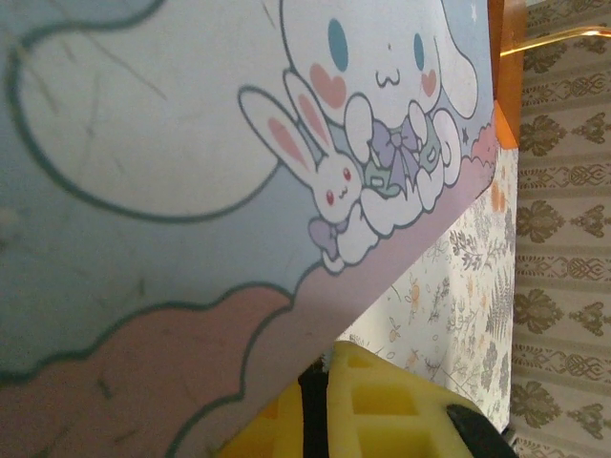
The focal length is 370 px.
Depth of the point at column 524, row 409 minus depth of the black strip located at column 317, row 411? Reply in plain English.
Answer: With the black strip located at column 317, row 411 set to zero depth, the point at column 524, row 409 sits at 49.8 centimetres.
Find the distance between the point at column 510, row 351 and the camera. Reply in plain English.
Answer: From the viewpoint of this photo, the point at column 510, row 351 is 53.1 centimetres away.
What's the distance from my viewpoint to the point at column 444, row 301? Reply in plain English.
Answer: The depth at the point at column 444, row 301 is 31.7 centimetres.
